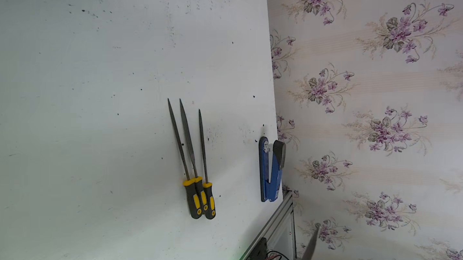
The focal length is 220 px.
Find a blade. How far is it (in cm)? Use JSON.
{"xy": [167, 99], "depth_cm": 30.3}
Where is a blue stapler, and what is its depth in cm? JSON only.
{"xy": [269, 185], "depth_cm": 56.1}
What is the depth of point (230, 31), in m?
0.413
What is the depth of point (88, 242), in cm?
23.0
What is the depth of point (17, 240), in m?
0.184
